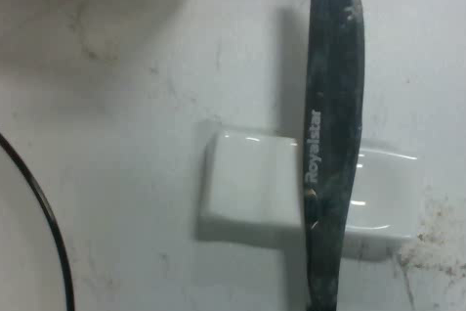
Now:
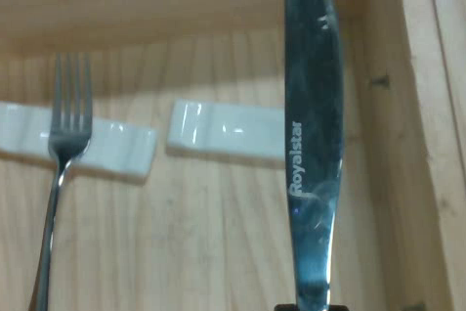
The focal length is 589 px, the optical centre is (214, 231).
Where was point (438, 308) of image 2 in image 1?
out of view
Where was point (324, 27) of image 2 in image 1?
moved
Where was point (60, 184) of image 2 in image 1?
out of view
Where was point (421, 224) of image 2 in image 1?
out of view
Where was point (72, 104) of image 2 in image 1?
out of view
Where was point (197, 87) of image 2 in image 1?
out of view
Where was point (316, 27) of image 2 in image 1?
moved
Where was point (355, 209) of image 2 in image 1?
out of view
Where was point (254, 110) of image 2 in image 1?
out of view
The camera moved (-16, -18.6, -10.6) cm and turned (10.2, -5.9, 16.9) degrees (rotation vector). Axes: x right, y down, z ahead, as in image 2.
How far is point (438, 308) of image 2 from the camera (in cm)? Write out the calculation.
Same point in image 1: out of view, so can't triangulate
Estimated depth: about 29.0 cm
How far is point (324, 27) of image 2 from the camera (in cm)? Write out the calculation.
Same point in image 1: it moved, so can't triangulate
Estimated depth: about 16.7 cm
